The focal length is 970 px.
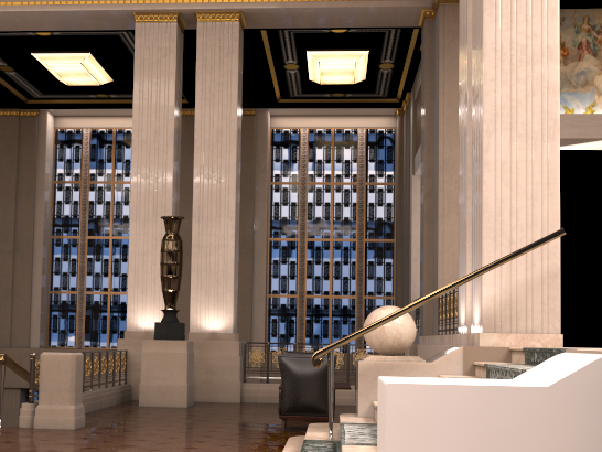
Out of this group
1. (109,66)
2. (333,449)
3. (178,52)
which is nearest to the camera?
(333,449)

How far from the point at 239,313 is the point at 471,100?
12.7 meters

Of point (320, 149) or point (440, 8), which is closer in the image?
point (440, 8)

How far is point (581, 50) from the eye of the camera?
15.8 metres

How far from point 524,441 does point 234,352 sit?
1129 centimetres

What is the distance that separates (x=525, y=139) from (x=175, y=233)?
656 centimetres

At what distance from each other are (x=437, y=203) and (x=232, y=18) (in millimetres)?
4552

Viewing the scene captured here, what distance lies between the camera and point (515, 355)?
28.4 ft

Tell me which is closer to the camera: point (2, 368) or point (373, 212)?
point (2, 368)

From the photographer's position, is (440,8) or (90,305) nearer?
(440,8)

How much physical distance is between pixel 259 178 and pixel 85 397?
36.0ft

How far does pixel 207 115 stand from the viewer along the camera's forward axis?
52.1ft

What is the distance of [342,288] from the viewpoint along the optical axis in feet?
74.9

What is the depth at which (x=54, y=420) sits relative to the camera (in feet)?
33.1

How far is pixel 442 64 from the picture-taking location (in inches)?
595

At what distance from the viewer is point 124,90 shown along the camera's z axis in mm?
21761

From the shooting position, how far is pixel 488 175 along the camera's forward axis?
9.11m

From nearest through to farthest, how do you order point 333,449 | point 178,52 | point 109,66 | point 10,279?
point 333,449
point 178,52
point 109,66
point 10,279

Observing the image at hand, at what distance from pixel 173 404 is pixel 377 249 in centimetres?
1004

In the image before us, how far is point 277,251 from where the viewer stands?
75.4ft

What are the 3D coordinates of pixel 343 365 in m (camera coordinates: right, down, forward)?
(0.94, 3.12, 21.69)

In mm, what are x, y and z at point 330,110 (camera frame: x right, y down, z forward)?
(667, -2675, 22850)

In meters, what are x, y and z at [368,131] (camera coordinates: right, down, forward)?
(1.59, -2.22, 23.23)
